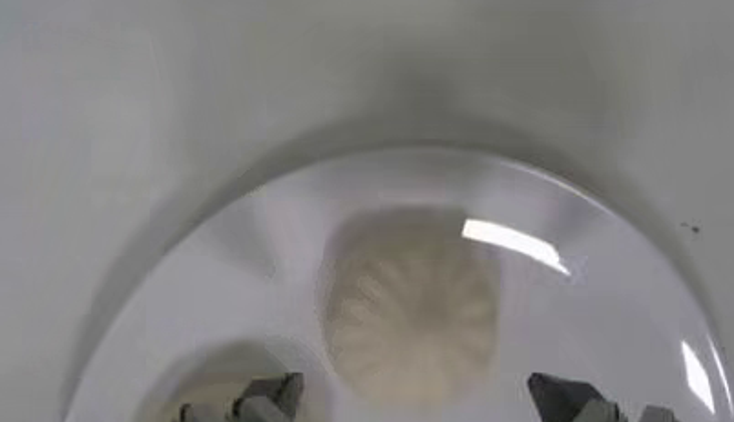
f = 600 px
**Distance of the plate at (603, 273) relative to the spot at (260, 52)? Tell me briefly.**
Looks like 19.5 cm.

**What's the distance from my viewpoint to the plate at (603, 273)? Tell me briefly.**
Depth: 28.7 cm.

**If I'm looking through this camera, how far away is the spot at (353, 263)? Tell me briefly.**
Approximately 27.5 cm.

**what depth is the spot at (437, 296) at
Answer in a sentence.**
The camera is 28.3 cm from the spot at (437, 296).

**Estimate the distance between the camera and the spot at (327, 236). Answer in a sentence.**
I'd estimate 27.0 cm.

**How far is the spot at (260, 52) from where the picture was taken? Tell me briefly.**
Maybe 28.5 cm.

